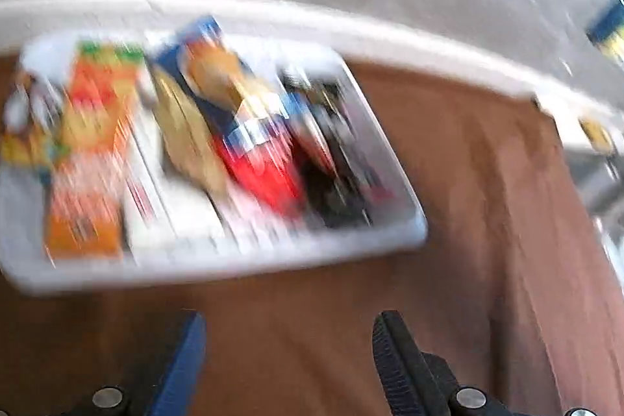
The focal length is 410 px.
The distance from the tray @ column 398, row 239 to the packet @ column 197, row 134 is 16.1 cm.
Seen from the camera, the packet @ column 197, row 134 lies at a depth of 24.0 cm.
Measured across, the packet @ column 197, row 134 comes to 3.0 cm.
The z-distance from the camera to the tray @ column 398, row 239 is 29.3 cm.
